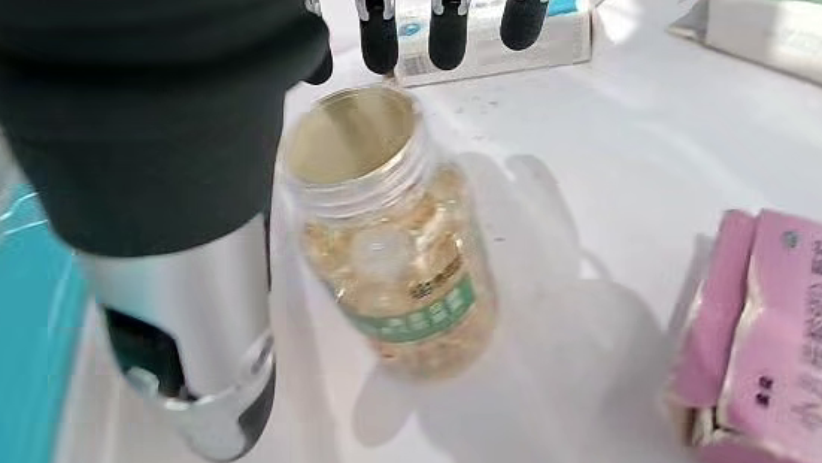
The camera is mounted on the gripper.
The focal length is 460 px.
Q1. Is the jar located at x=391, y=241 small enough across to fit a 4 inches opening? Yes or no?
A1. Yes.

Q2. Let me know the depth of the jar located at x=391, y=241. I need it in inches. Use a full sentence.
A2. In this image, the depth of the jar located at x=391, y=241 is roughly 4.8 inches.

